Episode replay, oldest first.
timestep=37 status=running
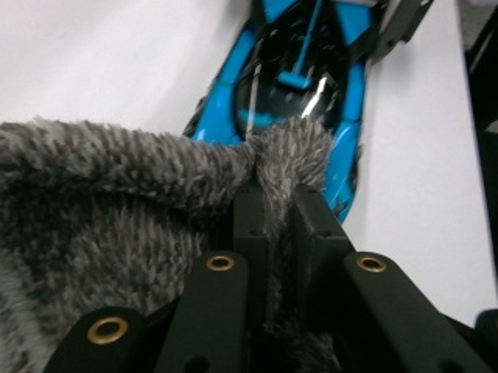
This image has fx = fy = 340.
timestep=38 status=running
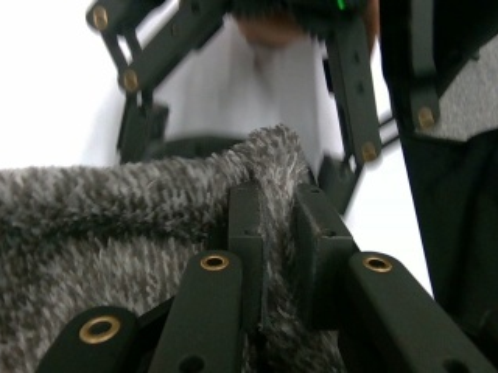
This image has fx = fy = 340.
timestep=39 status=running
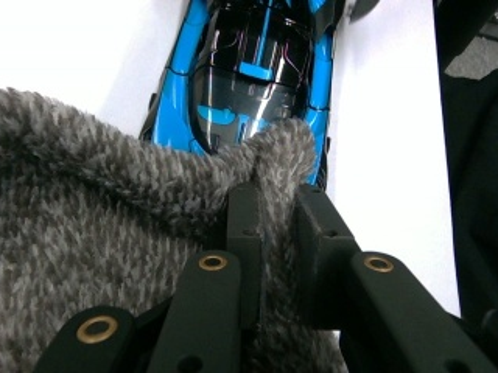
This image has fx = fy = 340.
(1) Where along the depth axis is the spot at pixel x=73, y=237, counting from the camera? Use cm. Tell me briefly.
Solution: 9 cm from the camera.
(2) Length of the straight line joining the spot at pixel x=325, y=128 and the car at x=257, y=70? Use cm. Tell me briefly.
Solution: 3 cm or so.
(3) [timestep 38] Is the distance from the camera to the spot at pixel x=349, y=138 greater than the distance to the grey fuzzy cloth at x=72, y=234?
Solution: yes
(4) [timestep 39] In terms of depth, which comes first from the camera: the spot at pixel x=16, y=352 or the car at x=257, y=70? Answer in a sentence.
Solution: The nearer one is the spot at pixel x=16, y=352.
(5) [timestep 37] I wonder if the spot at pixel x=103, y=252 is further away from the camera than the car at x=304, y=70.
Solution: no
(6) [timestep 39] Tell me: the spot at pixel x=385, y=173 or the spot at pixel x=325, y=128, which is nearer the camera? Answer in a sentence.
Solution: The spot at pixel x=325, y=128 is nearer the lens.
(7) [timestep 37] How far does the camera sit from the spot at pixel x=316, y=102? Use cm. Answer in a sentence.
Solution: It's about 14 cm away.
